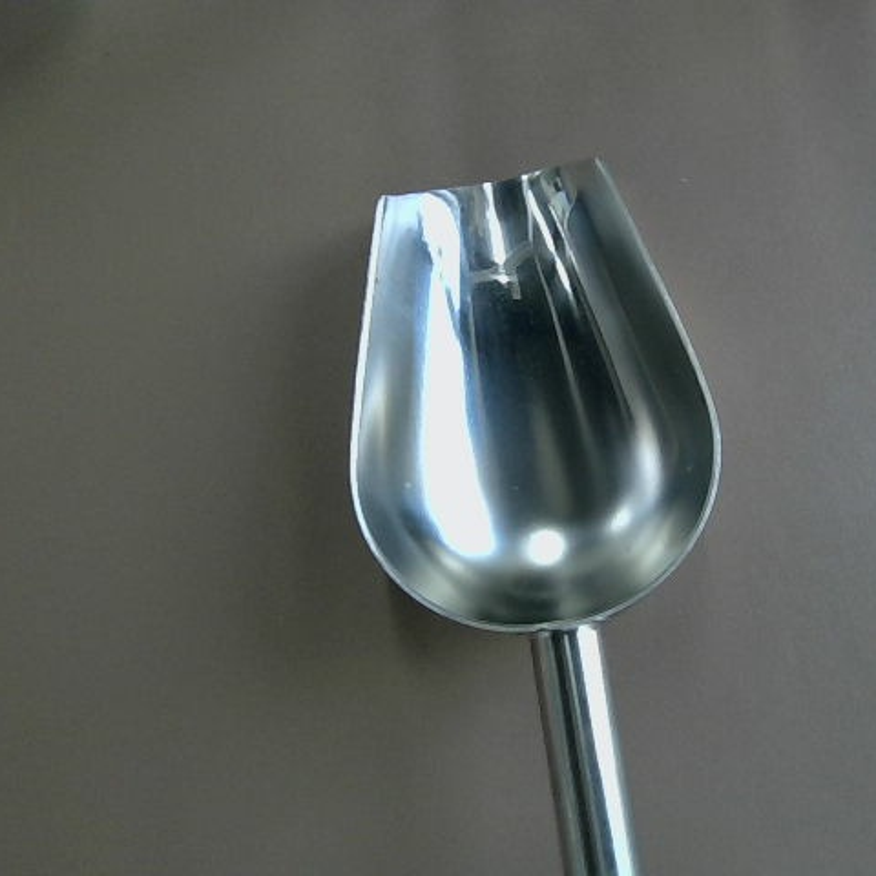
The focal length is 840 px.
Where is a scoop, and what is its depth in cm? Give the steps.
Pixel: (533, 464)
Opposite edges: (354, 502), (702, 526)
Apparent span = √((702 − 354)² + (526 − 502)²) = 349 px
Actual span ≈ 9.0 cm
Depth = focal length × actual span / apparent span = 840 × 9.0 / 349 = 21.7 cm
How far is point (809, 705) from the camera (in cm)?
24.4
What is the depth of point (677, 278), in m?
0.27
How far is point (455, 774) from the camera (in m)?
0.25
